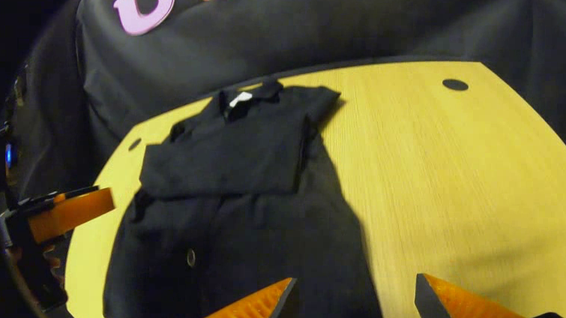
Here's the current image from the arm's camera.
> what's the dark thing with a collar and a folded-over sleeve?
It's a dark shirt or jacket, partly folded.
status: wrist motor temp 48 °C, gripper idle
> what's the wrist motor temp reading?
The wrist motor is at 48 °C.
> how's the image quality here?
a bit soft and grainy
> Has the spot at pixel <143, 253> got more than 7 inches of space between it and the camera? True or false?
True
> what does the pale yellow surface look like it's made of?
wood or wood-look laminate
